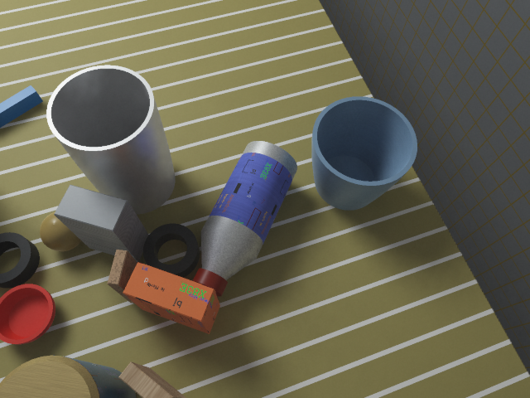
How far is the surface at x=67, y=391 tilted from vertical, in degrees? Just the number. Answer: 90
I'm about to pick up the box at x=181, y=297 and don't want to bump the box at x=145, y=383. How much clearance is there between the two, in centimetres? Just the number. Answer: 4
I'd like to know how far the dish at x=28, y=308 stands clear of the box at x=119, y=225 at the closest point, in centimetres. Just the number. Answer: 5
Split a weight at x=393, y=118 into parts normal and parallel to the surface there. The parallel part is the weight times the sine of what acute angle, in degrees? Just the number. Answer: 85
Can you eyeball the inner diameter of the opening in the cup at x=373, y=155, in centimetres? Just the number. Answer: 9
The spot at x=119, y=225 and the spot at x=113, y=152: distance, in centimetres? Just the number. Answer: 6
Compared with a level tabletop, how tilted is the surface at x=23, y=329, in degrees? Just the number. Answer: 0
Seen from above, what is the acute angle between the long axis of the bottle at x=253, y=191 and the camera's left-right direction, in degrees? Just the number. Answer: 66
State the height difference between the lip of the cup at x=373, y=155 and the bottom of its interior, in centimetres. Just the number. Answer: 8
